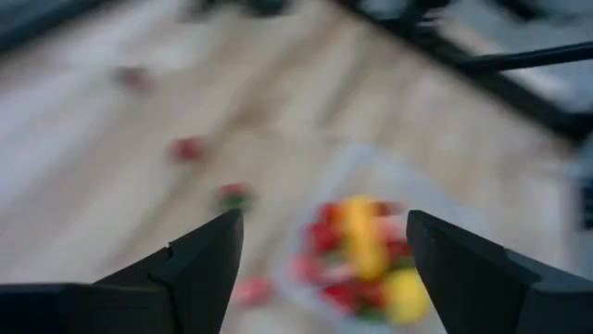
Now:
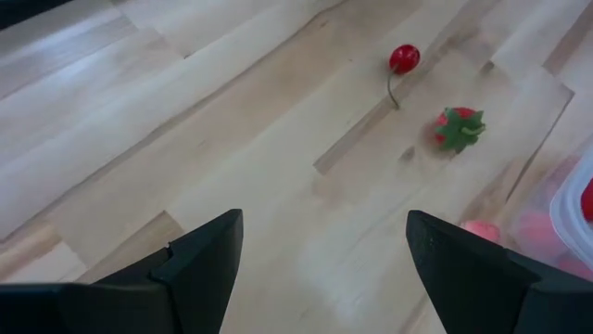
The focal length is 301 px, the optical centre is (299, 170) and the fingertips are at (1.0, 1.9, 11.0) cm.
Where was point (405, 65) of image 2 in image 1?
[190, 155]
